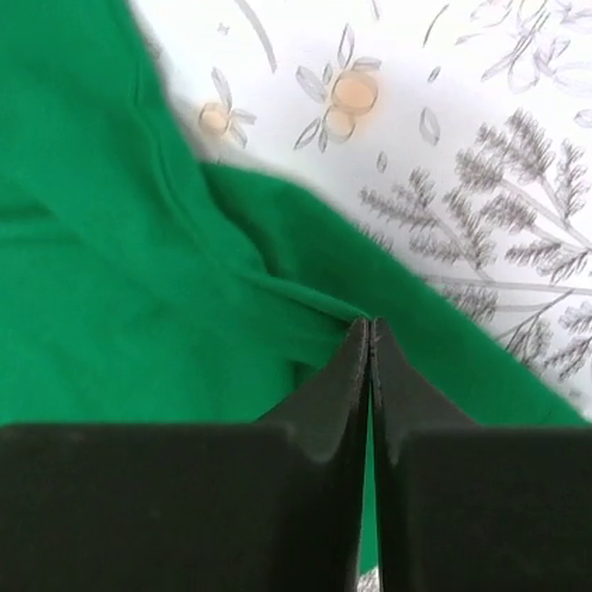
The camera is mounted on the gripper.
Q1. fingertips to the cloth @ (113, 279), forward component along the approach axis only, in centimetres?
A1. 2.5 cm

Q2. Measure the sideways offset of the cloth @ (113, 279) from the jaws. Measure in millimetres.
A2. left by 81 mm

